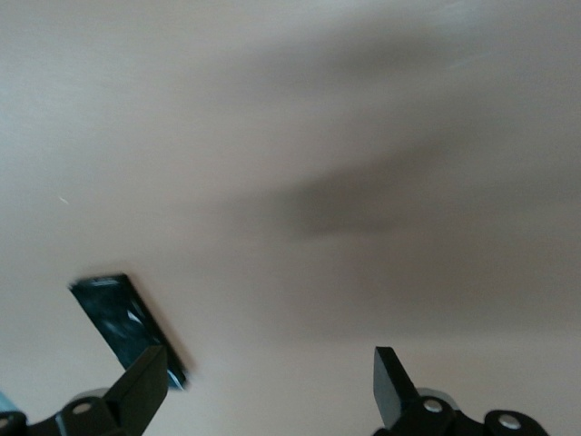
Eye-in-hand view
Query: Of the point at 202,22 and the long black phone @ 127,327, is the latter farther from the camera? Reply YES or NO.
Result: YES
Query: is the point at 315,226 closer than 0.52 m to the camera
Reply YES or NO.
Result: YES
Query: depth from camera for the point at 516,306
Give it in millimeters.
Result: around 263 mm
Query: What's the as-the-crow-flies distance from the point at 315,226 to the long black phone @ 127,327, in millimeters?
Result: around 248 mm
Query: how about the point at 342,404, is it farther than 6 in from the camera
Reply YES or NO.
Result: YES
